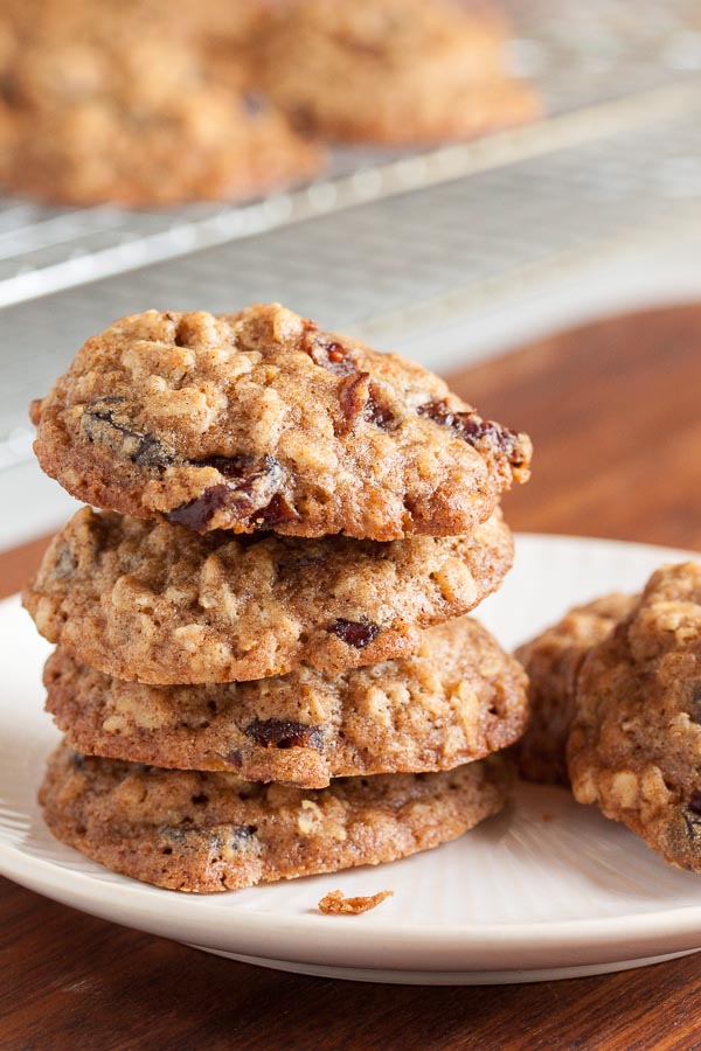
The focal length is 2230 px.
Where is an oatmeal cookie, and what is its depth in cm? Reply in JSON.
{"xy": [270, 430], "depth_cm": 30.3}
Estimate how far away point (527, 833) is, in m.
0.336
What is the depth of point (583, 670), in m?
0.346
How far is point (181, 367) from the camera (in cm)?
31.1
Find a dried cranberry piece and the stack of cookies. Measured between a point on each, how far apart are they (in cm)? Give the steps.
Dried cranberry piece: at (233, 492), depth: about 29.6 cm
Stack of cookies: at (268, 604), depth: about 30.9 cm
Difference in the image plane: about 1.6 cm
Depth difference = 30.9 - 29.6 = 1.3 cm
Distance = sqrt(difference in the image plane^2 + depth difference^2) = sqrt(1.6^2 + 1.3^2) = 2.1 cm
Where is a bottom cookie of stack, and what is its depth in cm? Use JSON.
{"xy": [254, 820], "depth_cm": 32.0}
